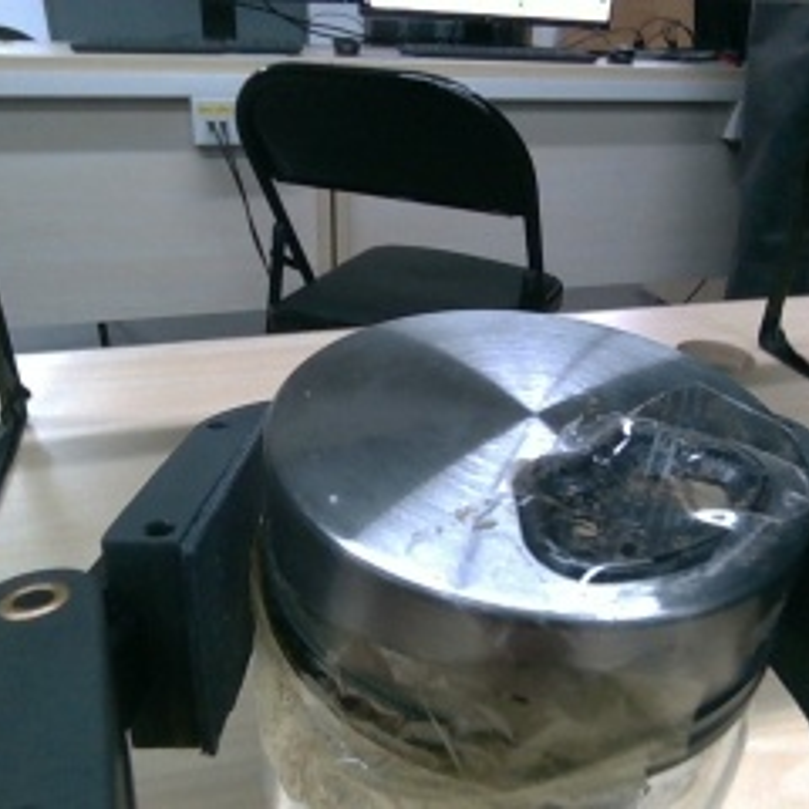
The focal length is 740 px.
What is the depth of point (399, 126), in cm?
92.5
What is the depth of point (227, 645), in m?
0.080
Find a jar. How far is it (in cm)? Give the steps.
Pixel: (541, 493)
Edge pixels: (257, 561), (797, 561)
Size in the image = 797 - 257 = 540 px
Real size: about 5.6 cm
Depth = focal length * real size / size in the image = 740 * 5.6 / 540 = 7.7 cm
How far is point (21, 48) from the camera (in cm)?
133.1
